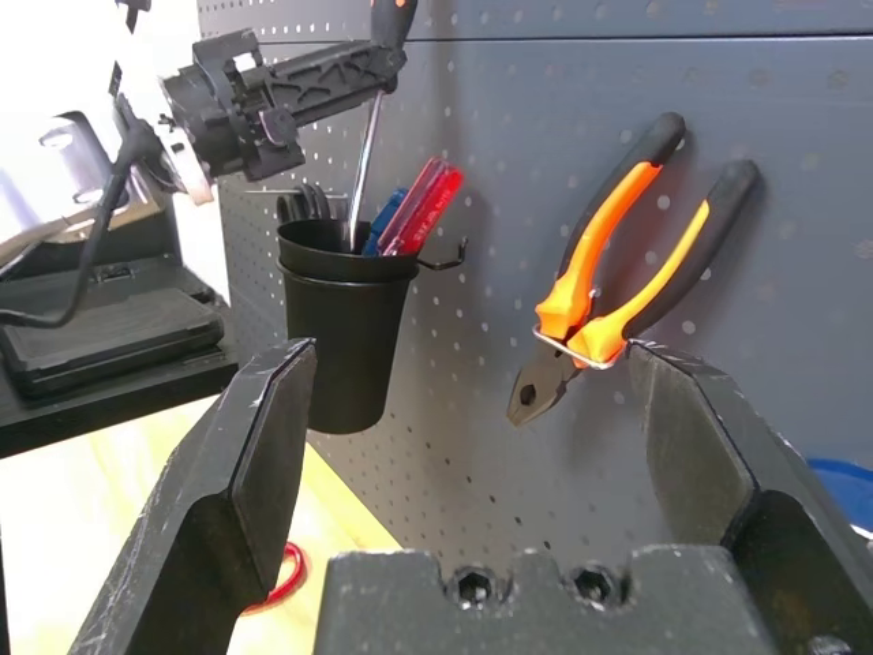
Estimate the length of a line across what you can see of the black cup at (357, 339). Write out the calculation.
True size ~ 12.0 cm
Endpoints: (345, 243), (368, 427)
Apparent size = sqrt((368 - 345)**2 + (427 - 243)**2) = 185 px
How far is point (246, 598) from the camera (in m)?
0.087
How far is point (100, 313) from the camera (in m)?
1.052
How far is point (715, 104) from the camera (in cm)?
20.9
